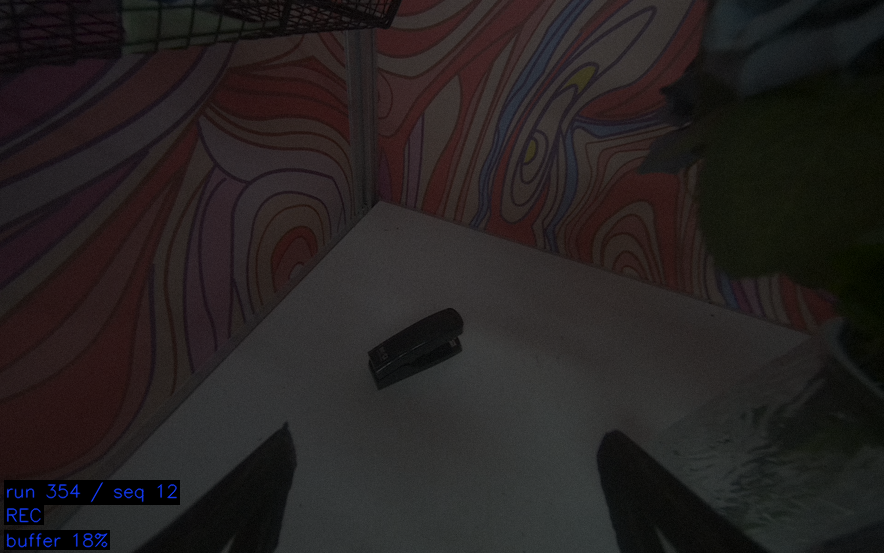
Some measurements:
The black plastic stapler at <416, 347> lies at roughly 30.2 cm from the camera.
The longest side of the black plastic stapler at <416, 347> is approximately 10.1 cm.
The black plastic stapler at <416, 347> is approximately 4.9 cm in width.
